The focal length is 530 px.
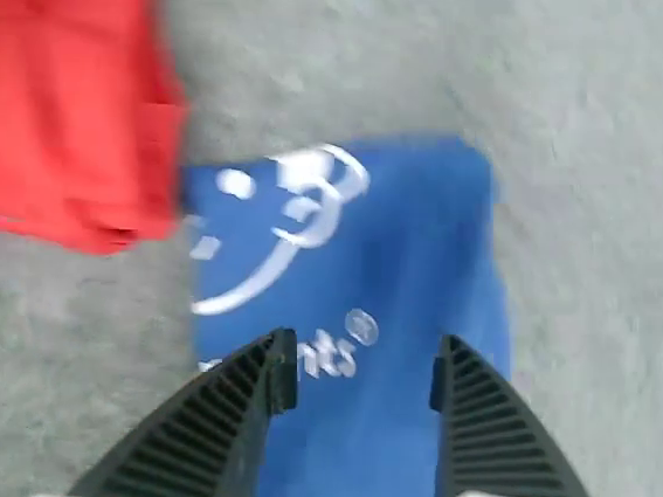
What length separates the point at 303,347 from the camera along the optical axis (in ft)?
0.738

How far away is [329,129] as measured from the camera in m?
0.248

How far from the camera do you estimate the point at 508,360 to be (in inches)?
10.52

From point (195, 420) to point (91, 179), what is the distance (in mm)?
115

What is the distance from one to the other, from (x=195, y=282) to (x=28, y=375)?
74 millimetres

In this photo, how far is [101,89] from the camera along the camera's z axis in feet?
0.596

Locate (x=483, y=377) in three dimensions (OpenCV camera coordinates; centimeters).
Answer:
(3.2, 2.7, 11.2)

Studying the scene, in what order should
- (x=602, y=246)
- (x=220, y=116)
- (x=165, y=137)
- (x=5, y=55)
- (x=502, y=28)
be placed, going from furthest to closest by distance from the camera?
(x=602, y=246) → (x=502, y=28) → (x=220, y=116) → (x=165, y=137) → (x=5, y=55)

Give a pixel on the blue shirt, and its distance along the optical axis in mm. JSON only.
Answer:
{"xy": [395, 248], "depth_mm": 222}

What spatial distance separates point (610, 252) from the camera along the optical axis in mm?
311

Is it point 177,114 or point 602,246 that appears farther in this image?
point 602,246

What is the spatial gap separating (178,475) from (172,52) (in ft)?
0.615

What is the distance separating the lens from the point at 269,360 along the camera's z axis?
11.8cm

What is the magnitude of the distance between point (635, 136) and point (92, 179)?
0.970 feet

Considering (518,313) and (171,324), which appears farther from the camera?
(518,313)

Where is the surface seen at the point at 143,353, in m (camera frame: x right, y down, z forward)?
(-0.081, 0.045, 0.226)

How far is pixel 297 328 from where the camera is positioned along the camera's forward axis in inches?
8.78

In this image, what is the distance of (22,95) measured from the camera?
173mm
